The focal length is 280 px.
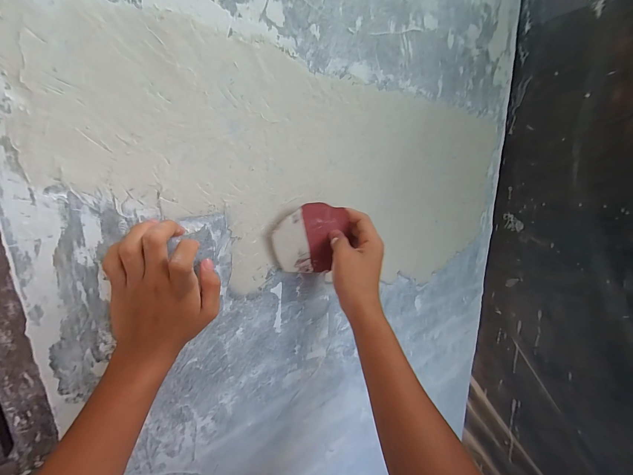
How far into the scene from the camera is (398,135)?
0.473 metres

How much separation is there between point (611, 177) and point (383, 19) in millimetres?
554

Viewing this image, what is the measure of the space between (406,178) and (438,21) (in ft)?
0.875

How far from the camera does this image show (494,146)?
0.654 metres

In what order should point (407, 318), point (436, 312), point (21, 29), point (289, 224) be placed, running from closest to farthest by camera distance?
point (21, 29) → point (289, 224) → point (407, 318) → point (436, 312)

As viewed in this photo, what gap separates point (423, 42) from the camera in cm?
46.2

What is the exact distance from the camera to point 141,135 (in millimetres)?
268

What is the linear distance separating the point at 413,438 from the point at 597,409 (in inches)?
32.03

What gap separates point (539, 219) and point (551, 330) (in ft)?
0.983

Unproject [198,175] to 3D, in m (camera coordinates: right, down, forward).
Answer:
(-0.130, -0.067, 0.303)

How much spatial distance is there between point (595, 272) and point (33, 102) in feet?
3.149

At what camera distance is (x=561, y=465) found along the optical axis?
79.8 centimetres

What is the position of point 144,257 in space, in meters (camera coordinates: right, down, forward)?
(-0.155, 0.018, 0.249)

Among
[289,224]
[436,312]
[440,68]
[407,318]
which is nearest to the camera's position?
[289,224]

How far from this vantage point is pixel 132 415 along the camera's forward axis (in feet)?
0.781

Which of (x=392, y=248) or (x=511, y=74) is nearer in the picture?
(x=392, y=248)

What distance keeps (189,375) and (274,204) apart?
23.4 cm

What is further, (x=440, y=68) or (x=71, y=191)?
(x=440, y=68)

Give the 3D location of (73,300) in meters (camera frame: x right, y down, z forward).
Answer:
(-0.227, 0.059, 0.258)

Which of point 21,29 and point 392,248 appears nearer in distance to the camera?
point 21,29

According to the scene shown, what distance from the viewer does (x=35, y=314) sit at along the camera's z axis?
244 mm

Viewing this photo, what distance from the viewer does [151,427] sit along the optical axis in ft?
1.054

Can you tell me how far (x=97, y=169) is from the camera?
9.90 inches
